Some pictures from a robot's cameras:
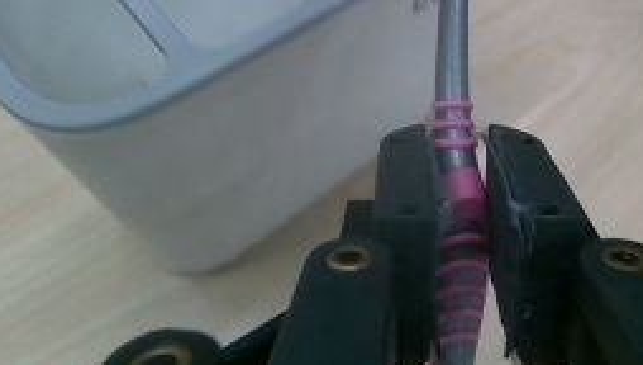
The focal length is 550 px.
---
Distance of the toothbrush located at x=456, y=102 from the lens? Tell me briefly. That's 9.5 cm.
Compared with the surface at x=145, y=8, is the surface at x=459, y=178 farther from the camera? No
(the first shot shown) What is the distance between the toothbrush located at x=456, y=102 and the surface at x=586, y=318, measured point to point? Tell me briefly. I get 4.3 cm.
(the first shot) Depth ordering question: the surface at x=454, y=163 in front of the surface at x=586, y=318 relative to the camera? No
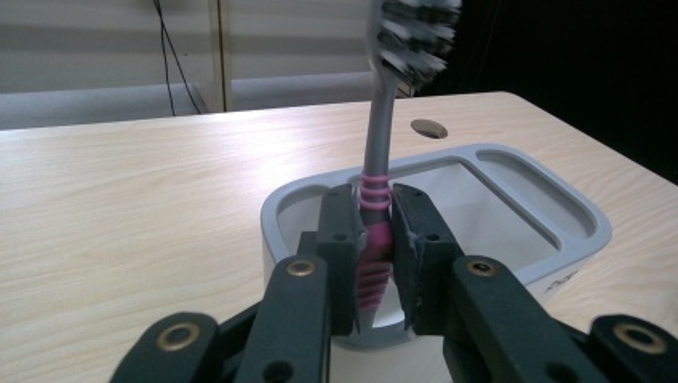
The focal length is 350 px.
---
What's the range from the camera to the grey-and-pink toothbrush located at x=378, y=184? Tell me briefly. The grey-and-pink toothbrush located at x=378, y=184 sits about 9.8 cm away.
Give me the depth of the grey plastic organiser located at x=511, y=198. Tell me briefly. Depth: 16.1 cm.
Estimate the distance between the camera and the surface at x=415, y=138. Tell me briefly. Its depth is about 42.7 cm.
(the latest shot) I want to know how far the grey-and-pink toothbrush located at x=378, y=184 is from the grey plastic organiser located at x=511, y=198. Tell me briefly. Somewhere around 9.3 cm.
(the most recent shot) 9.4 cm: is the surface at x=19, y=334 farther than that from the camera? Yes
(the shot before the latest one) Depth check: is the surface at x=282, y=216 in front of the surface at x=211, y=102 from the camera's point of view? No
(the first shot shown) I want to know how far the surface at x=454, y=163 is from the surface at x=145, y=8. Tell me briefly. About 8.9 cm, straight-line.
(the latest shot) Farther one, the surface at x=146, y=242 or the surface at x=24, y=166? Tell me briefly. The surface at x=24, y=166 sits farther back.
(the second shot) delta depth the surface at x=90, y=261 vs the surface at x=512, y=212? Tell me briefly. Approximately 6.5 cm.
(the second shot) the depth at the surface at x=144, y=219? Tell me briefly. 26.4 cm, roughly.
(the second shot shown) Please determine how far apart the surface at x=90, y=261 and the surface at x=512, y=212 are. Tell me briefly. I'd say 25.9 cm.
